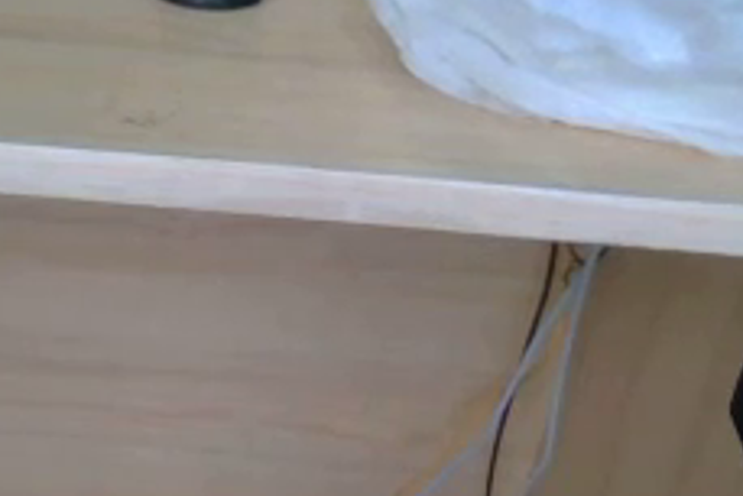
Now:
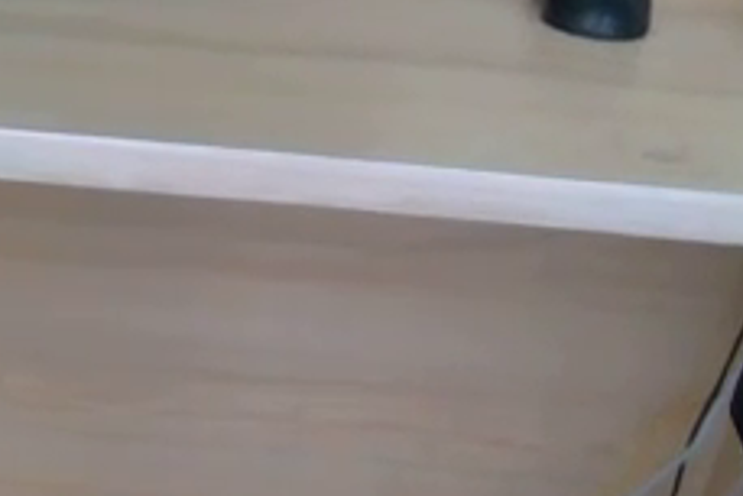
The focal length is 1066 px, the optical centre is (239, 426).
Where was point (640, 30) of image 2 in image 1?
[251, 0]
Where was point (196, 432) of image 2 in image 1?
[9, 418]
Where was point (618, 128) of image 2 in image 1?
[128, 93]
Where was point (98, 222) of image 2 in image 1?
out of view
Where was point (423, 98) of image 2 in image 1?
out of view
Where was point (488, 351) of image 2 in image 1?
[286, 337]
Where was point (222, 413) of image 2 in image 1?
[32, 398]
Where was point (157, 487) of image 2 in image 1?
out of view
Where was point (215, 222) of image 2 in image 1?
out of view
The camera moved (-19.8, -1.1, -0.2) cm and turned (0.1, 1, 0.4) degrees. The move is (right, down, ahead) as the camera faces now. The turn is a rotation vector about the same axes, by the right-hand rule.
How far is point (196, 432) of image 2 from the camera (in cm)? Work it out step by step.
Match in image 1: (9, 418)
Lens distortion: small
Corrected for the turn = (9, 418) rotated by (-0.1, -1, -0.4) degrees = (-11, 422)
Parallax in x = -11 − 196 = -207 px
Pixels from centre = -11 − 239 = -250 px
Depth = (focal length × move right − pixels from centre × move ahead) ÷ parallax = (1066 × (-19.8) − (-250) × (-0.2)) ÷ (-207) = (-21106.8 − 50) ÷ (-207) = -21156.8 ÷ (-207) = 102.2 cm
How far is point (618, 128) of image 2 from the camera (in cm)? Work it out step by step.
Match in image 1: (128, 93)
Lens distortion: small
Corrected for the turn = (128, 93) rotated by (-0.1, -1, -0.4) degrees = (107, 95)
Parallax in x = 107 − 618 = -511 px
Pixels from centre = 107 − 239 = -132 px
Depth = (focal length × move right − pixels from centre × move ahead) ÷ parallax = (1066 × (-19.8) − (-132) × (-0.2)) ÷ (-511) = (-21106.8 − 26.4) ÷ (-511) = -21133.2 ÷ (-511) = 41.4 cm
